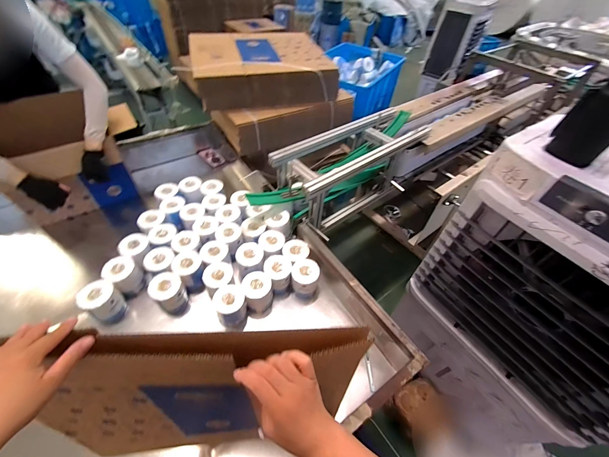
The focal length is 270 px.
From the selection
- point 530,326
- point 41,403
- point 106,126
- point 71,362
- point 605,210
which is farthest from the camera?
point 106,126

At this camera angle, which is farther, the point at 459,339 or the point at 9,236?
the point at 9,236

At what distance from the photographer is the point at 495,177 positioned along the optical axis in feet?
2.398

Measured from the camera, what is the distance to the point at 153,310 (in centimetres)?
105.9

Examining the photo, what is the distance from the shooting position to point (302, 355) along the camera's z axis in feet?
1.202

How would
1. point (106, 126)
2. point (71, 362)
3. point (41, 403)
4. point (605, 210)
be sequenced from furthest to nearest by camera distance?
point (106, 126), point (605, 210), point (71, 362), point (41, 403)

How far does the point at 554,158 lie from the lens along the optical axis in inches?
25.97

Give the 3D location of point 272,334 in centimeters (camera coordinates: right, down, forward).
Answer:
(-4.5, 15.1, 38.9)

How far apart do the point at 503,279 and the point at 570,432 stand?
51.5cm

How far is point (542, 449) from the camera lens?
1410mm

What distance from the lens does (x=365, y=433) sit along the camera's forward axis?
4.602ft

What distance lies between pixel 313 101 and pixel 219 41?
0.549 m

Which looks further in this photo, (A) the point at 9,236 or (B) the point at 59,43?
(A) the point at 9,236

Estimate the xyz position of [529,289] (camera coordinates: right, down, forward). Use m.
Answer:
(0.661, 0.180, 0.803)

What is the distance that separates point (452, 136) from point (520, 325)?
0.985 meters

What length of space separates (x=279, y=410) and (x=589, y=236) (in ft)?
2.423

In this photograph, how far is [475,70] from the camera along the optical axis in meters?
2.173

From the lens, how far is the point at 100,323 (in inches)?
36.71

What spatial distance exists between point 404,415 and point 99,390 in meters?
1.345

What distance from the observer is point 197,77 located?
1.069m

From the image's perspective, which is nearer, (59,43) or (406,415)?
(59,43)

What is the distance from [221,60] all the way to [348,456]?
1.336 metres

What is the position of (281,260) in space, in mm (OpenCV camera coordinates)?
(-85, 115, 999)
